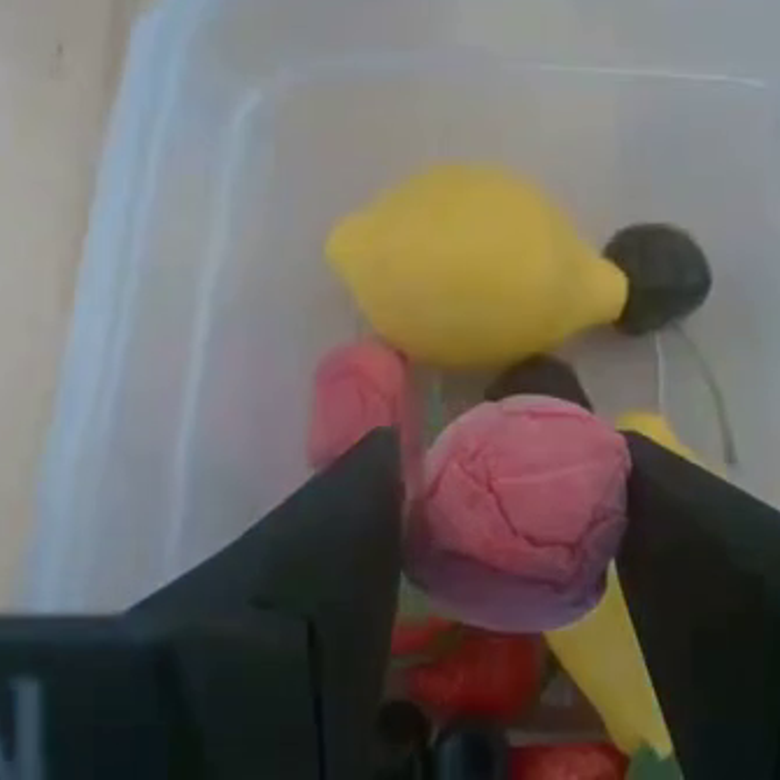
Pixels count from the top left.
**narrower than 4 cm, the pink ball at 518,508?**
Yep.

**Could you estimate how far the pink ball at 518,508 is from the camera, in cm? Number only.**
9.1

